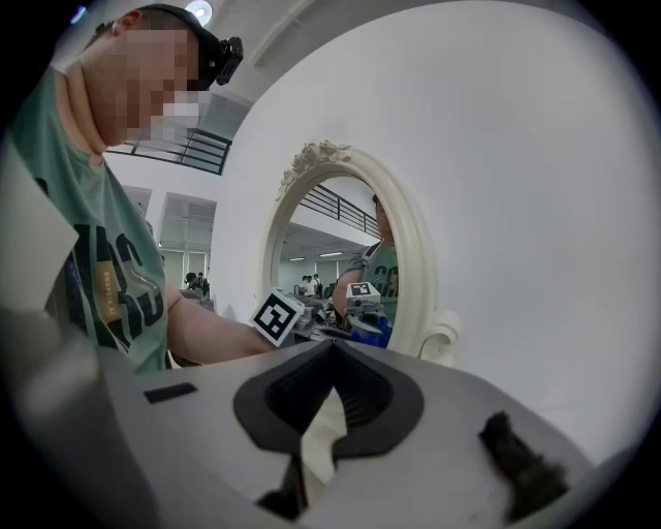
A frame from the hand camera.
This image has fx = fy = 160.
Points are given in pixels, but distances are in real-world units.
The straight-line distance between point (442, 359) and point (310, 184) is 0.512 meters.
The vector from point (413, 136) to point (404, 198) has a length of 0.130 meters.
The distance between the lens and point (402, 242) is 0.220 meters.
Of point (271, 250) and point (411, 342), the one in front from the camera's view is point (411, 342).
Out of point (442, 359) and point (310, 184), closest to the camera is point (442, 359).
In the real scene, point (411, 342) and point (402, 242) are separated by 0.149 meters, point to point.
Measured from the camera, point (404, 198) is 0.221 meters away.
